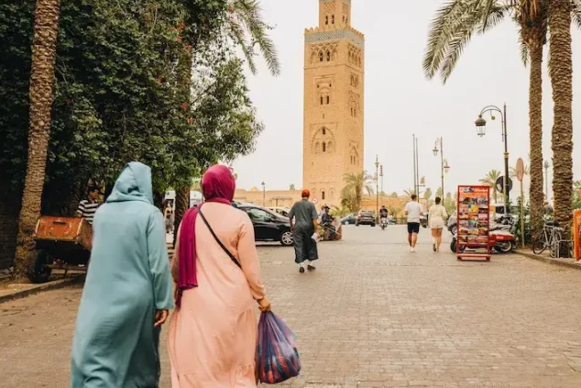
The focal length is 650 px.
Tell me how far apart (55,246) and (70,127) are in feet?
8.95

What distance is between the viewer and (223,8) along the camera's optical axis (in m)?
18.4

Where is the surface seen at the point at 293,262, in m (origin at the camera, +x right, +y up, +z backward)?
(0.10, -1.82, -17.41)

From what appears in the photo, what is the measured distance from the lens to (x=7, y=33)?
1321 centimetres

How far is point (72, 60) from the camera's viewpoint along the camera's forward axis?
47.6 feet

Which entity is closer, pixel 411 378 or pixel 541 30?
pixel 411 378

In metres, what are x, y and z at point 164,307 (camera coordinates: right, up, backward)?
(-0.79, -0.71, -4.19)

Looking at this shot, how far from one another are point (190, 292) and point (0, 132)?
1084 centimetres

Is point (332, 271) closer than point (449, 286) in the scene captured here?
No

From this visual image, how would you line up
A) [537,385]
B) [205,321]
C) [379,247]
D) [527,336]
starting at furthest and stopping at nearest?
1. [379,247]
2. [527,336]
3. [537,385]
4. [205,321]

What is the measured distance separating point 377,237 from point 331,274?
2256 cm

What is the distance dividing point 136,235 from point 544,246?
17.6 meters

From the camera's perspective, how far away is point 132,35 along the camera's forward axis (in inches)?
584

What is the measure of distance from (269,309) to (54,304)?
22.8 feet

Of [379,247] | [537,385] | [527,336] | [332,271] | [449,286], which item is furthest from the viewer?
[379,247]

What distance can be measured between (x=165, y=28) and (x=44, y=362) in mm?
11321

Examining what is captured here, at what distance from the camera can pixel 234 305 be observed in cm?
417

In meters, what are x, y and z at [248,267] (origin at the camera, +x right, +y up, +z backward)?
(-0.27, -0.47, -4.25)

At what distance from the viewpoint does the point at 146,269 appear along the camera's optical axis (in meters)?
4.23

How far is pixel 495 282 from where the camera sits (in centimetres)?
1234

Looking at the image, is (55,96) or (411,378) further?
(55,96)

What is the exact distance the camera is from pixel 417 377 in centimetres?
543

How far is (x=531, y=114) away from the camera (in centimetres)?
2108
